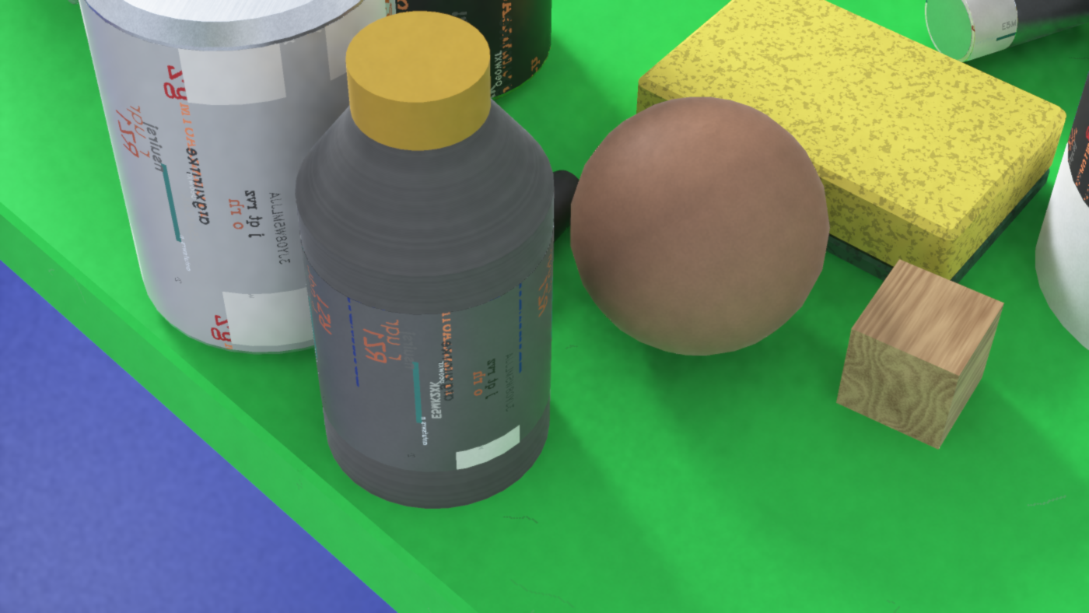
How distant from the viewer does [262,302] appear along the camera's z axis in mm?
443

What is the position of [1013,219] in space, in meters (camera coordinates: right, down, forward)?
(0.134, -0.025, 0.499)

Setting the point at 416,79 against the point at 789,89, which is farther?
the point at 789,89

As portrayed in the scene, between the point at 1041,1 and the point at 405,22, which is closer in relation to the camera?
the point at 405,22

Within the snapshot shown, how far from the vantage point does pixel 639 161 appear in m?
0.425

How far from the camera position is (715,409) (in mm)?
451

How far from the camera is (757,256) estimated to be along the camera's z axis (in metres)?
0.420

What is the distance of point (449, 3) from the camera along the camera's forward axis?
49.8 centimetres

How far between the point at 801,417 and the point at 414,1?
16.3 cm

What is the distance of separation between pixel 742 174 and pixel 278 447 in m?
0.136

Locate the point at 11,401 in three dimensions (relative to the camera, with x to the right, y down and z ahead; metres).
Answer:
(-0.451, 0.081, 1.470)

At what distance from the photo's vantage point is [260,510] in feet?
4.578

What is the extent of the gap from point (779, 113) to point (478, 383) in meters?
0.142

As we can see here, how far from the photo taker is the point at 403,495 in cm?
42.6

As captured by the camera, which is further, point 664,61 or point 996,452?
point 664,61

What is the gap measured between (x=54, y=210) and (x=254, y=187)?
112 mm

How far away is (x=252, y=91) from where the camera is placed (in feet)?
1.290
